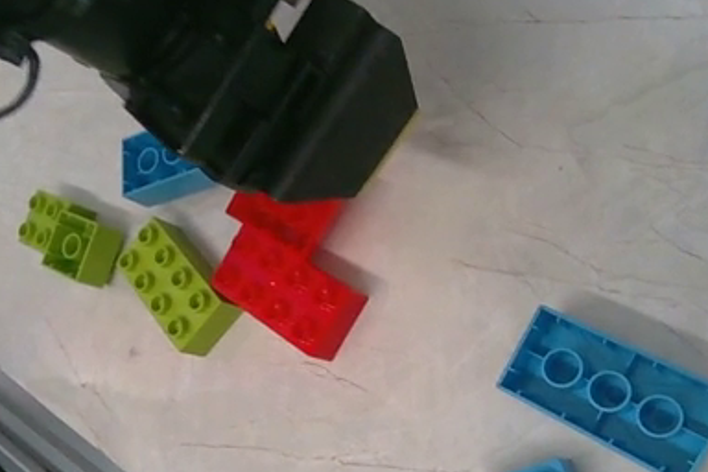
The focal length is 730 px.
Suppose the robot picks up the blue block at x=640, y=404, then the lime green lego at x=161, y=264. Which way does its hand move between the picks, left or right? Format: JSON Answer: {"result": "left"}
Calling sorted(objects, key=lambda o: o.y) on pixel coordinates with y pointing down, which is last, the lime green lego at x=161, y=264 or the blue block at x=640, y=404? Format: JSON Answer: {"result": "the blue block"}
Moving leftward in the image from the blue block at x=640, y=404, is the gripper heading away from or toward the lime green lego at x=161, y=264? Format: JSON Answer: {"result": "toward"}
Poking the green brick at x=83, y=246 so it moves away from the image's vertical centre line: right or left side? Format: JSON Answer: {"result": "right"}
